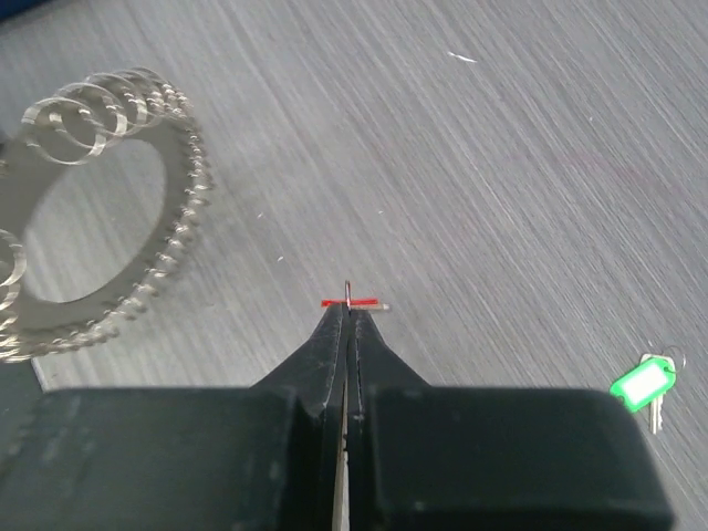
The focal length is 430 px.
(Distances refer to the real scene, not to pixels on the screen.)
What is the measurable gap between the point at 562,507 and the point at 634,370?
32.5 cm

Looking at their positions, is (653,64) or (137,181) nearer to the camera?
(137,181)

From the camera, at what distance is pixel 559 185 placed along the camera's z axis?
323 mm

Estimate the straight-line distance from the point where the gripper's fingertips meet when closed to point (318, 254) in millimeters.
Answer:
156

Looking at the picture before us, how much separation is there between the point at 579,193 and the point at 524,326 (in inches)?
4.39

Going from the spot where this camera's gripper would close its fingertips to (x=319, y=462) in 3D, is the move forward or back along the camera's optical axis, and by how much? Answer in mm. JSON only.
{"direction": "back", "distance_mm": 96}

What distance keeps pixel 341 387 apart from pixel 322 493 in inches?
0.84

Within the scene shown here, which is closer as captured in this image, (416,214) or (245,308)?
(245,308)

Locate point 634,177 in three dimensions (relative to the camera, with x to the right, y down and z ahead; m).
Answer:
(0.213, -0.067, 0.328)

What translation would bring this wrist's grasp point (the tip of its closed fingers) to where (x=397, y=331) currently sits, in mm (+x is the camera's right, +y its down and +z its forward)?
(31, 27, 145)

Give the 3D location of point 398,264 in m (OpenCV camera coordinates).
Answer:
(0.030, 0.000, 0.304)

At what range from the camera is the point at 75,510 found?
0.029m

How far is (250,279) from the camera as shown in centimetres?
29.6

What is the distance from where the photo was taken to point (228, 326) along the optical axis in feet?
0.946

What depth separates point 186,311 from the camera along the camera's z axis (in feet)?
0.948

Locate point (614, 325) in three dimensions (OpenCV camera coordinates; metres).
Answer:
(0.183, 0.043, 0.303)

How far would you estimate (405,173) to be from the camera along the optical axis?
0.318m

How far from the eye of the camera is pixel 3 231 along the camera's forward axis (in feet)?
0.493

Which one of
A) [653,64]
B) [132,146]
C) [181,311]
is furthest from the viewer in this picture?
[653,64]

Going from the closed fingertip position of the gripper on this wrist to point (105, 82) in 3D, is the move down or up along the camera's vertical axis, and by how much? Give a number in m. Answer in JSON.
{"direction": "up", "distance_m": 0.086}

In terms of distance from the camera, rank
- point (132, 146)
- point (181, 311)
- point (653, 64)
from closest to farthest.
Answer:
point (181, 311), point (132, 146), point (653, 64)

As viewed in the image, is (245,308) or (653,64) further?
(653,64)

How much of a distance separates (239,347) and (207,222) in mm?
90

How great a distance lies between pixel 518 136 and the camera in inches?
12.97

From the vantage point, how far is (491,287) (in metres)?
0.304

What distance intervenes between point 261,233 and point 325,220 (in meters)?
0.046

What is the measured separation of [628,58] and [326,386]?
1.316 feet
